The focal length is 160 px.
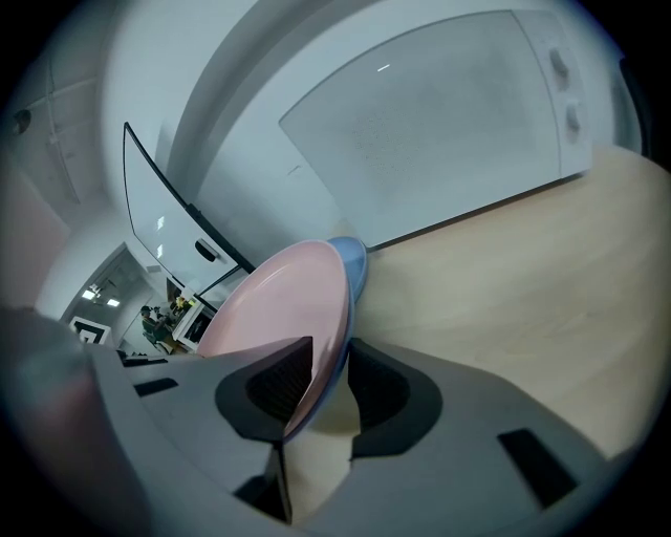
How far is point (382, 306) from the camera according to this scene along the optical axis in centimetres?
19.4

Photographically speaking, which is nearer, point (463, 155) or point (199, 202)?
point (463, 155)

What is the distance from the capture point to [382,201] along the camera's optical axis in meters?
0.209

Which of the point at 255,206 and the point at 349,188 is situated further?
the point at 255,206

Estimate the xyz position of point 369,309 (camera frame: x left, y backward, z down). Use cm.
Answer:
(-4.8, -20.3, 6.0)

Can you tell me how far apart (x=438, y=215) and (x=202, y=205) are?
123.8cm

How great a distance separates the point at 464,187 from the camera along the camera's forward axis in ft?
0.527

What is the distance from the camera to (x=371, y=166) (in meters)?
0.180

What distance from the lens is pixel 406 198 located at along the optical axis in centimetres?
19.7

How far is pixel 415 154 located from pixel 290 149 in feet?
1.835

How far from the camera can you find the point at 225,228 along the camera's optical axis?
931mm

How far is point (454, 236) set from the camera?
19.5 cm

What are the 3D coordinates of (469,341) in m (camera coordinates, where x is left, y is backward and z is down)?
(-0.121, -0.107, 0.068)

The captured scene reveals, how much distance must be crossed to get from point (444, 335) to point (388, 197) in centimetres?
18.0

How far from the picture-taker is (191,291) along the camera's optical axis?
116.8cm

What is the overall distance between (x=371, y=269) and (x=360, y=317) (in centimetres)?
8.8

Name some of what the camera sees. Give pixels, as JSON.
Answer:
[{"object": "pink plate", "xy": [278, 309]}]

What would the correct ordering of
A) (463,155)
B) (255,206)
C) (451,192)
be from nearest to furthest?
(463,155) < (451,192) < (255,206)
